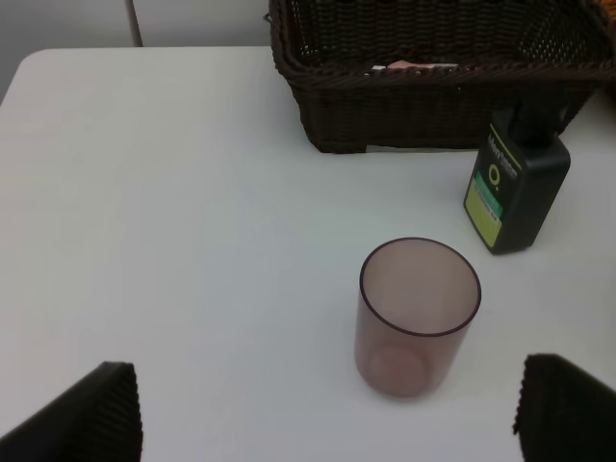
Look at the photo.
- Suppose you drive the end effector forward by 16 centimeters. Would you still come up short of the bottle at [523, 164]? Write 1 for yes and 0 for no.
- 1
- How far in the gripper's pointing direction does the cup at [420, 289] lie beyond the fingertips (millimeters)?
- About 232 millimeters.
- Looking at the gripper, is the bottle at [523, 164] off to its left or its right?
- Right.
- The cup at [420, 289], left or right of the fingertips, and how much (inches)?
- Right 2.6 inches.
